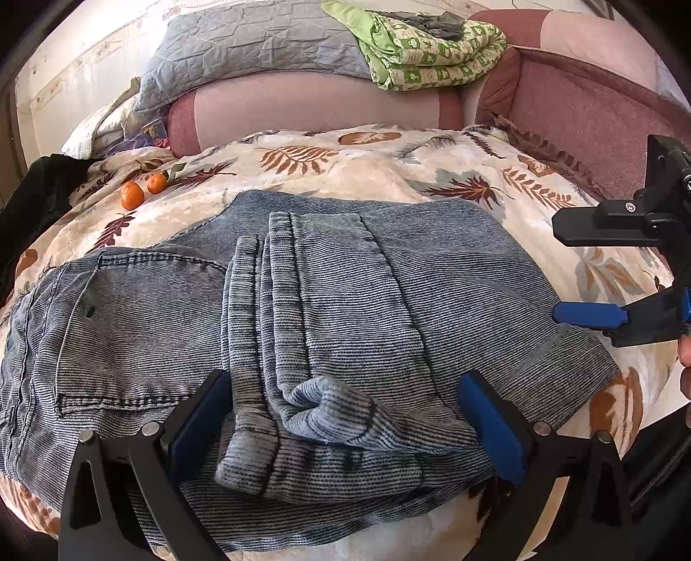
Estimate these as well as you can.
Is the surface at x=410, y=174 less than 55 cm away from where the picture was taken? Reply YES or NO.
YES.
